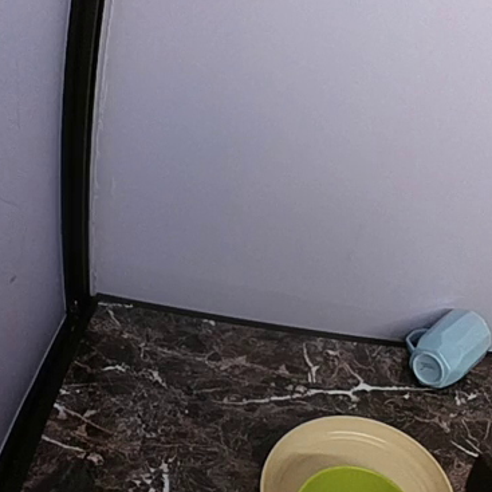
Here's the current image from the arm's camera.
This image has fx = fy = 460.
**Suppose someone pokes the yellow plate @ x=331, y=441 so it slides right in the picture; does it go toward the centre or away from the centre of the frame?**
away from the centre

**If the arm reached for the image centre instead of the yellow plate @ x=331, y=441, which way would it need to shift to reach the yellow plate @ x=331, y=441, right or left?**
right

